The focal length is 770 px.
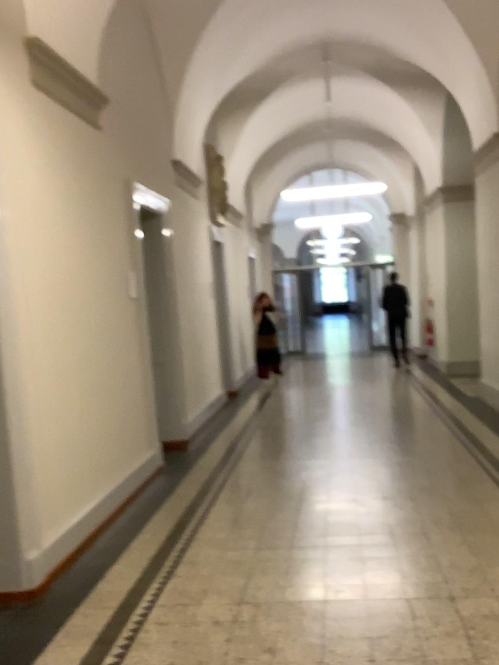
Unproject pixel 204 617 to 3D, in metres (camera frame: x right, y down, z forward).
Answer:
(-0.21, 1.31, 3.46)

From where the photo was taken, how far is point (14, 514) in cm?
393

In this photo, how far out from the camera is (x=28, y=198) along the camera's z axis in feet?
14.5

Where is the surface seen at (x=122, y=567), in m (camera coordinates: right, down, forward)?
(-0.70, 1.30, 4.21)

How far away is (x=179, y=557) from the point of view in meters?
4.32

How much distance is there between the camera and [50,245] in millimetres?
4662

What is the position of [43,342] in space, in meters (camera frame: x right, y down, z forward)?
(-1.19, 0.06, 4.48)

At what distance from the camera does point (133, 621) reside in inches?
137

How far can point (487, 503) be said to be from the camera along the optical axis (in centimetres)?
489

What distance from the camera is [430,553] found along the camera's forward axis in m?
4.10

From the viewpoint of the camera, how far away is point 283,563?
4100mm

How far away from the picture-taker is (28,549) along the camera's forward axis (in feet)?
13.2
